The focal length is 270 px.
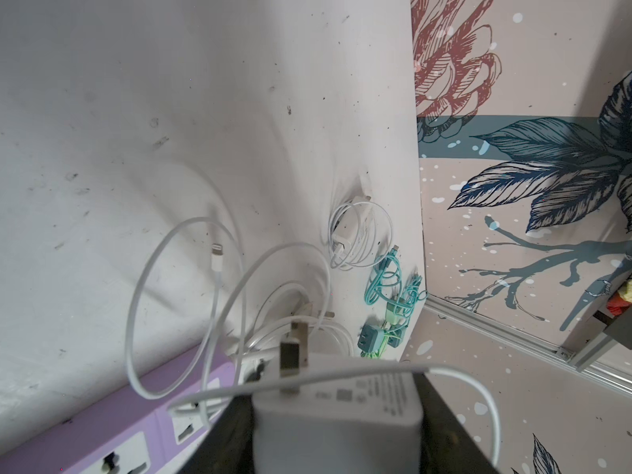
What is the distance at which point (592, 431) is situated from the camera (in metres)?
0.618

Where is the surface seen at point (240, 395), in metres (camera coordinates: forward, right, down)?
(0.082, -0.022, 0.044)

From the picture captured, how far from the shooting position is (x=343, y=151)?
1.019 ft

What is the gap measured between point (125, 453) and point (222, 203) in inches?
6.12

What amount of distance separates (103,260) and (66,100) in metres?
0.078

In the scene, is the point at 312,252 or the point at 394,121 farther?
the point at 394,121

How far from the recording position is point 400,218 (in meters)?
0.509

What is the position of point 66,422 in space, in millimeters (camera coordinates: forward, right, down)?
(169, -145, 101)

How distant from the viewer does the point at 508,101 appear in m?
0.392

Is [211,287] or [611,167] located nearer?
[211,287]

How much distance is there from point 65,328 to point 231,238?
10.6 cm

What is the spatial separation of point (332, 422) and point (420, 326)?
950 millimetres

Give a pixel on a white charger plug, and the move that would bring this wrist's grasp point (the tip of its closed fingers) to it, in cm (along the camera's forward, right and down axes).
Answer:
(338, 410), offset (-2.3, 0.0, -0.6)

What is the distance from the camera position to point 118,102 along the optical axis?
147 millimetres

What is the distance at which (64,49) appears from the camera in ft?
0.417

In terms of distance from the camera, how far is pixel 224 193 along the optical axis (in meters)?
0.207

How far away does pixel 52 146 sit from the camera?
13.3 centimetres

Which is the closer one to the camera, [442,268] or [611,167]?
[611,167]
